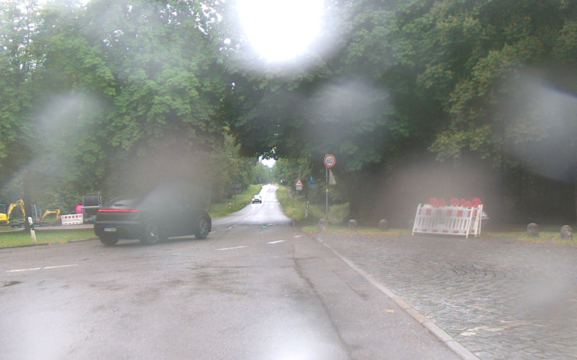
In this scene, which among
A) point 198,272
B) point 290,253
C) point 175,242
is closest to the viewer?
point 198,272

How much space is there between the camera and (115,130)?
35.1 meters

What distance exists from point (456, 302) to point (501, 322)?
4.73 feet

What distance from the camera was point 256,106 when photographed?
37124 millimetres

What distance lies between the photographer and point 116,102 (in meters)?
34.7

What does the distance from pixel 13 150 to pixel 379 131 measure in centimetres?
1835

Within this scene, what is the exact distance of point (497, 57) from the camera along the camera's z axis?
29.8 meters

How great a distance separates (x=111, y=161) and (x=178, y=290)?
26.5 m

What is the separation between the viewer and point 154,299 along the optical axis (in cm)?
1005

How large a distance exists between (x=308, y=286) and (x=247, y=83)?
3123 cm

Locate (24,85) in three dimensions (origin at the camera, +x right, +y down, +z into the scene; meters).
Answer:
(-13.00, -4.44, 33.98)

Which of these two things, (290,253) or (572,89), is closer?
(290,253)

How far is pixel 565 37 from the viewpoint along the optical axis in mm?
29147

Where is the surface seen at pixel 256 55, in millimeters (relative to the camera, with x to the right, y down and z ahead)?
(-1670, -6171, 35789)

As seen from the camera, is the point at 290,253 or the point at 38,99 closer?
the point at 290,253

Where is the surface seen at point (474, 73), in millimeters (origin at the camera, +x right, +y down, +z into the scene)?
(8400, -4581, 31065)

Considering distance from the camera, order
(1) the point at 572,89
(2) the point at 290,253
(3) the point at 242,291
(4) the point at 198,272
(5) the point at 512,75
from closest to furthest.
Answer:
1. (3) the point at 242,291
2. (4) the point at 198,272
3. (2) the point at 290,253
4. (5) the point at 512,75
5. (1) the point at 572,89

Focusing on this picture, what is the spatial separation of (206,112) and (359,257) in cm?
2106

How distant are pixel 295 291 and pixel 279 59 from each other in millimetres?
24399

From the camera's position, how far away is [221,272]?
1325cm

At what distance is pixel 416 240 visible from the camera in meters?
22.0

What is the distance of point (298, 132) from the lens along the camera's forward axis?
3547 centimetres
